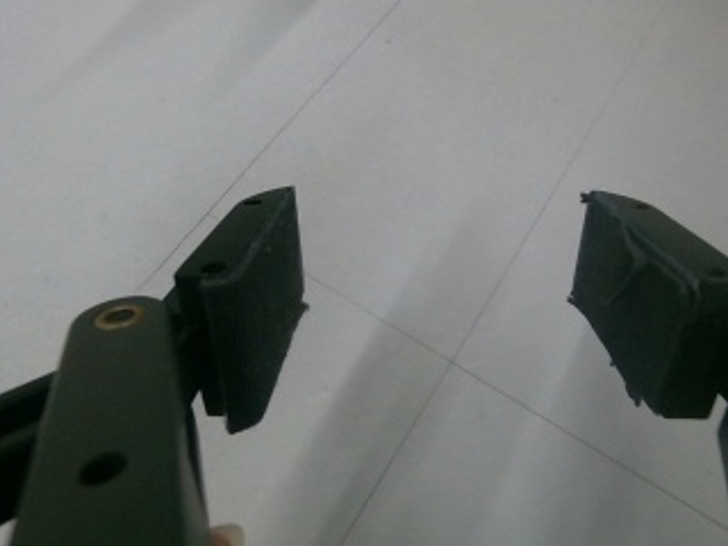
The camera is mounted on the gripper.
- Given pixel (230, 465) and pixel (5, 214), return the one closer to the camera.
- Pixel (230, 465)
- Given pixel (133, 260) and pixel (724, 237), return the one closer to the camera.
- Pixel (724, 237)
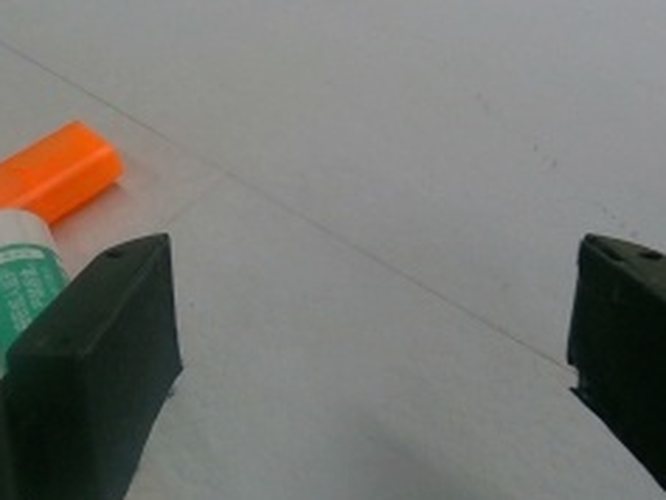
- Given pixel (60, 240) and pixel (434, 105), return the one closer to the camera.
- Pixel (60, 240)
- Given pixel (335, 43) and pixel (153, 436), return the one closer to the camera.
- Pixel (153, 436)
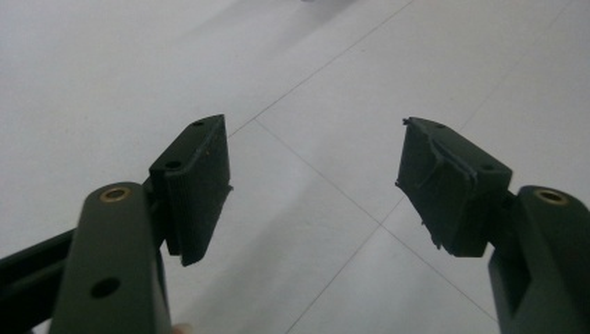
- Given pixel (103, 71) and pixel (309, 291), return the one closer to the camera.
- Pixel (309, 291)
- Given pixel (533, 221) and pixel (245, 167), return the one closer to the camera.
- Pixel (533, 221)
